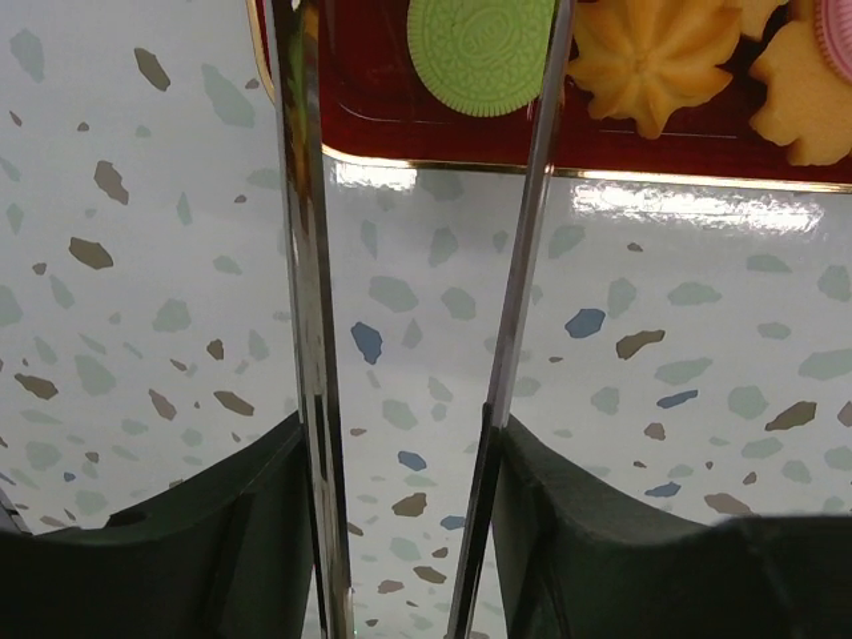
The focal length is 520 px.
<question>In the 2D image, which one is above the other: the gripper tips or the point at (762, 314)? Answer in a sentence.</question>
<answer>The point at (762, 314) appears above the gripper tips in the 2D image.</answer>
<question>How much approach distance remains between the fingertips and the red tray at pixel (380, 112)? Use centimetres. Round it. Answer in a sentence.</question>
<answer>Projected onto the approach axis, the distance from the fingertips to the red tray at pixel (380, 112) comes to 8 cm.</answer>
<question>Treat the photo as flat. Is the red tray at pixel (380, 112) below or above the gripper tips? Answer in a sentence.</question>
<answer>The red tray at pixel (380, 112) appears above the gripper tips in the photo.</answer>
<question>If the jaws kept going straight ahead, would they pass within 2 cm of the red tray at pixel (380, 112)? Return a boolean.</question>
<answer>false</answer>
